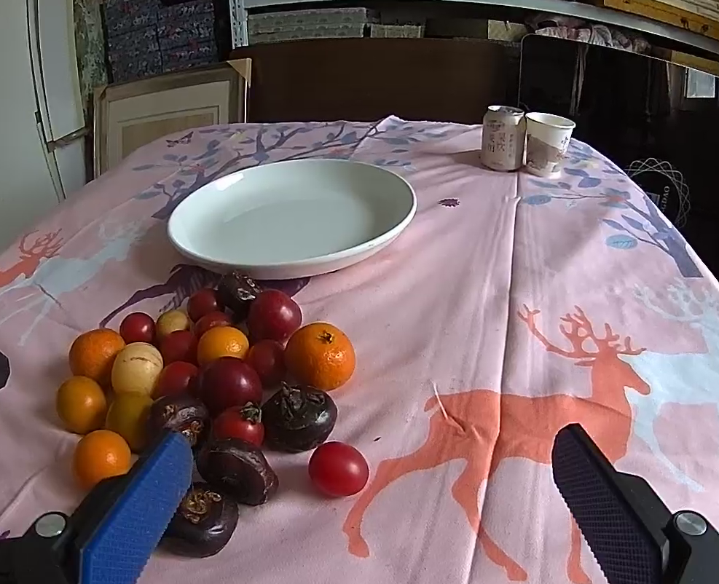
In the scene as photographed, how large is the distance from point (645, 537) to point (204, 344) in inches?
10.83

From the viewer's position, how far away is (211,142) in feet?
2.54

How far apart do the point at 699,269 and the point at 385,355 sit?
13.73 inches

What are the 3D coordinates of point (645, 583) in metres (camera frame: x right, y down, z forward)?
(0.051, 0.052, 0.056)

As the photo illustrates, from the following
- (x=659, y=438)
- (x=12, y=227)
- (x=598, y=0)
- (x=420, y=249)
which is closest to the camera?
(x=659, y=438)

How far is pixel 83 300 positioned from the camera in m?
0.38

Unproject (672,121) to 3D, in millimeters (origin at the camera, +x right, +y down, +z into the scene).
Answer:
(968, -544, 1079)

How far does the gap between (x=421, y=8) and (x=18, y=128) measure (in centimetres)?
142.9

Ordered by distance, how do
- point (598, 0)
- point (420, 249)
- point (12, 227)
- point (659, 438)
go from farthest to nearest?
point (12, 227)
point (598, 0)
point (420, 249)
point (659, 438)

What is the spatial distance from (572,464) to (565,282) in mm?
315

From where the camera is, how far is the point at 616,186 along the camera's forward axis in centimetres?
54.7

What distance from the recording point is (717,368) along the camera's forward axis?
267mm

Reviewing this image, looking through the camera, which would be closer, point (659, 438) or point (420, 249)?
point (659, 438)

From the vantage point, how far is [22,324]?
347 millimetres

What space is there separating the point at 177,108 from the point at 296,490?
1498mm

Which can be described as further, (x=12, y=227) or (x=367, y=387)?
(x=12, y=227)

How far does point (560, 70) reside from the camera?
1103 mm

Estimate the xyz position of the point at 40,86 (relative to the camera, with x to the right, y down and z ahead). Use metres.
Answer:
(-1.133, -0.733, 1.166)

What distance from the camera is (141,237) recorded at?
1.572 ft

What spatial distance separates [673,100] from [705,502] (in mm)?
1365

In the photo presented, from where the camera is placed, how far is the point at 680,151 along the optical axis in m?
1.11

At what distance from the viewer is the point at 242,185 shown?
0.53 meters

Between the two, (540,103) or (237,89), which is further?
(237,89)
